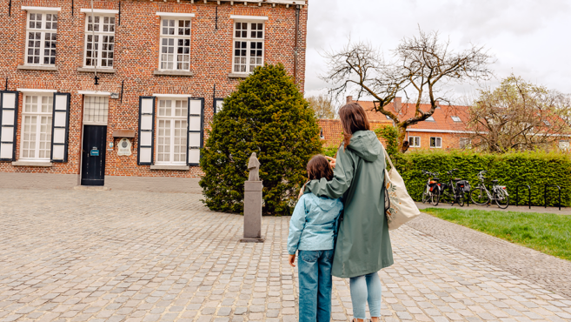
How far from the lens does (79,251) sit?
234 inches

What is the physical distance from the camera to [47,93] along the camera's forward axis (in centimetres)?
1731

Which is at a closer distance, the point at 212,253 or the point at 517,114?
the point at 212,253

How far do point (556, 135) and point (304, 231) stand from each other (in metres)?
31.0

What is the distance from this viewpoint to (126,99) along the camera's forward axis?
56.2 feet

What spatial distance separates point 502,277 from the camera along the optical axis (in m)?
4.97

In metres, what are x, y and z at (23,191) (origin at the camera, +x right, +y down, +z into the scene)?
(-10.05, 1.16, 15.40)

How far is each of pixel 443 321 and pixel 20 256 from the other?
5.59 metres

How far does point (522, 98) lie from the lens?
2591 cm

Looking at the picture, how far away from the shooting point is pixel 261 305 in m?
3.83

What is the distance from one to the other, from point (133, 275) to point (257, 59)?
46.3 ft

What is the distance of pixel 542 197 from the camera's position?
15259 millimetres

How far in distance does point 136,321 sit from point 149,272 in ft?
5.21

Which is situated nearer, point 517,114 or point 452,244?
point 452,244

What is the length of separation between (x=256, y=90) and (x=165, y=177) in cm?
834

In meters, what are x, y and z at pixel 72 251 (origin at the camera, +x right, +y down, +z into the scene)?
(-3.17, 1.36, 5.94)

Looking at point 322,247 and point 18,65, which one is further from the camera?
point 18,65

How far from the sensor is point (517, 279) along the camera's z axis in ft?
16.0

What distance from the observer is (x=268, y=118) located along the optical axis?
10.1 meters

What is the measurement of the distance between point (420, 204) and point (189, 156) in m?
9.69

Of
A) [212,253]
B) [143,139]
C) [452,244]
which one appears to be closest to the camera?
[212,253]

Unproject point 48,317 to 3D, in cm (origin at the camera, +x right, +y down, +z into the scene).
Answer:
(-208, 137, 348)

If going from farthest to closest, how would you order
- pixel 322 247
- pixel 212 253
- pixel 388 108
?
pixel 388 108 → pixel 212 253 → pixel 322 247
